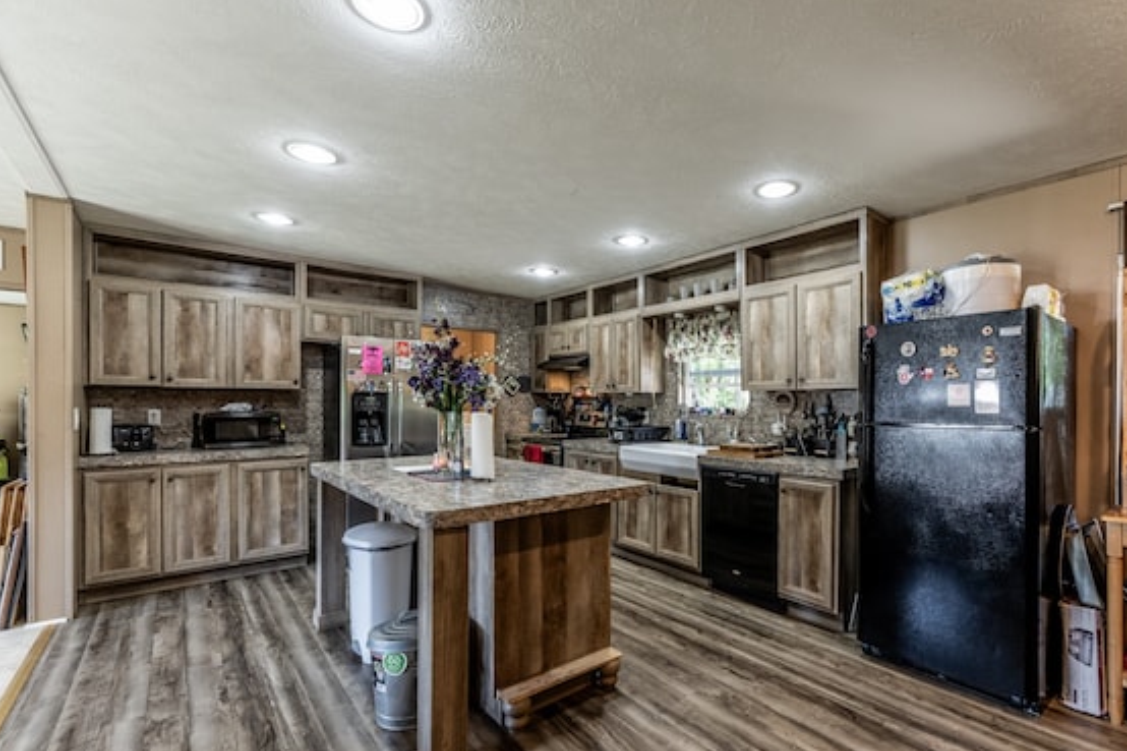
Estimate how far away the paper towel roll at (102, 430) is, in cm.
380.9
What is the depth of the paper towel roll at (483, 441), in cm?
245.5
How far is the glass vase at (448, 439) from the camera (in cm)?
268.0
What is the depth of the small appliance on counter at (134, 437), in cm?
399.8
